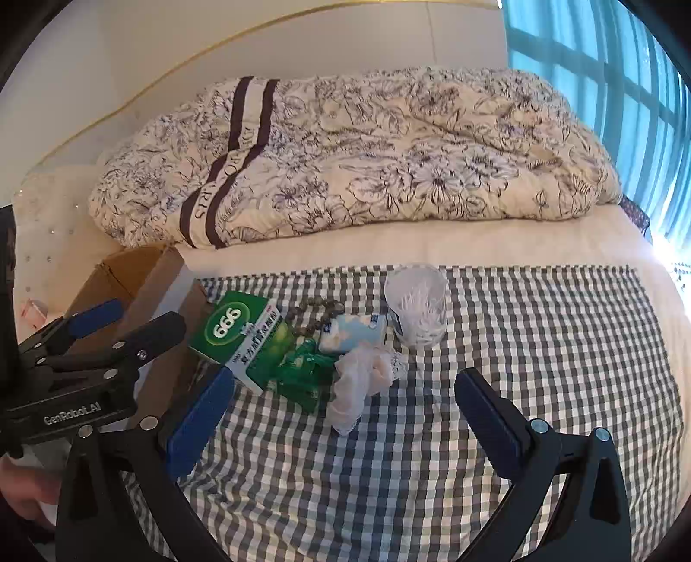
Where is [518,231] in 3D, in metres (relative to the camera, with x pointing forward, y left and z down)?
(0.384, -0.299, -0.102)

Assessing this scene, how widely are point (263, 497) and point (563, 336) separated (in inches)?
15.45

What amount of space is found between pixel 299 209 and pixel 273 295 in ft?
0.55

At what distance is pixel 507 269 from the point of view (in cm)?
32.7

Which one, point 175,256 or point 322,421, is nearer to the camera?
point 322,421

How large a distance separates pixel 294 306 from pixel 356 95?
2.022 ft

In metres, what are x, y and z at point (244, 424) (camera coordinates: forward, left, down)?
(0.264, 0.116, 0.155)

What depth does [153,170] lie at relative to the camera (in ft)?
2.06

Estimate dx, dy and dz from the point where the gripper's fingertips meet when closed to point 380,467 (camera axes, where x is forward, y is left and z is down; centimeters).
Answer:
(8.4, -3.2, 13.4)

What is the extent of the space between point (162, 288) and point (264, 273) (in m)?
0.20

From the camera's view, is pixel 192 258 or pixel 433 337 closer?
pixel 433 337

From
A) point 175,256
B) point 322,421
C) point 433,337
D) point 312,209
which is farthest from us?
point 312,209

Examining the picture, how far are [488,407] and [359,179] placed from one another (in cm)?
43.4

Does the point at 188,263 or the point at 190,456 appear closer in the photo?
the point at 190,456

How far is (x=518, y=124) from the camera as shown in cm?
41.6

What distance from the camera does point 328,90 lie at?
0.67m

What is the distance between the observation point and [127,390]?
7.4 centimetres

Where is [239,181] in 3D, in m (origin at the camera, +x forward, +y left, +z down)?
(0.566, 0.253, -0.260)

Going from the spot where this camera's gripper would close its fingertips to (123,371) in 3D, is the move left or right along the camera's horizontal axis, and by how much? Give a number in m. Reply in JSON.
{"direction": "left", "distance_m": 0.093}

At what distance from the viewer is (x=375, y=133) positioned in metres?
0.58

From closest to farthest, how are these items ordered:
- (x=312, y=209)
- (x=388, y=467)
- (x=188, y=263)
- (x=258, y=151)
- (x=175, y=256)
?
(x=388, y=467), (x=175, y=256), (x=312, y=209), (x=188, y=263), (x=258, y=151)

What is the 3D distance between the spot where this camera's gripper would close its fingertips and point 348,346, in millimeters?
168

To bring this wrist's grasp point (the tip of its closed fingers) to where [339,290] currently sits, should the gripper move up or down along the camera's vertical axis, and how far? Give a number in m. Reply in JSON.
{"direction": "up", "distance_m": 0.036}

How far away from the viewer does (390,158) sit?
46.1 centimetres

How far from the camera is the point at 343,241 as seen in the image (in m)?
0.46

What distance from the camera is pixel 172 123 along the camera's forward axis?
63.9 centimetres

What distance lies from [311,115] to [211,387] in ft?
2.75
